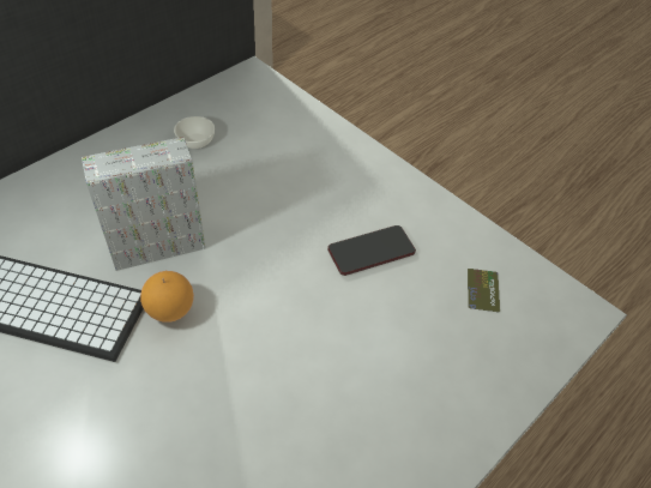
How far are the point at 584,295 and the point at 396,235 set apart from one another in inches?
13.47

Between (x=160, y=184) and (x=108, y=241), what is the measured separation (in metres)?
0.141

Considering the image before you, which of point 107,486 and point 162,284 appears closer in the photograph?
point 107,486

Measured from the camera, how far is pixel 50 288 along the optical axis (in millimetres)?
1031

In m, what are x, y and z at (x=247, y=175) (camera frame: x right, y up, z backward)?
(-0.154, 0.134, -1.244)

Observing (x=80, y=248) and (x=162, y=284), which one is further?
(x=80, y=248)

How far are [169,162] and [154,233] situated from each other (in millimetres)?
148

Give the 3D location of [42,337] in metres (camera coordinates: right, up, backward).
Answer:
(-0.438, -0.145, -0.976)

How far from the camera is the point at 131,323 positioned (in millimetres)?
1001

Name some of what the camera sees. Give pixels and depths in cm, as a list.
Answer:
- keyboard (46,306): 100.8 cm
- box (146,202): 98.7 cm
- phone (371,249): 112.9 cm
- card (483,290): 109.4 cm

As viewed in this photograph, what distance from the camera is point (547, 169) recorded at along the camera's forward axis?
242.8 centimetres

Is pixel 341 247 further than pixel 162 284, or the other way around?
pixel 341 247

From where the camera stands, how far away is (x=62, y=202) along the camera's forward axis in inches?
46.23

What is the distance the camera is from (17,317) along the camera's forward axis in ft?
3.258

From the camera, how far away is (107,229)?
3.282 ft

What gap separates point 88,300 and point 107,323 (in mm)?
59

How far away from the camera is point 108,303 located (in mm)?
1018

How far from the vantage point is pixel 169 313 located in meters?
0.977
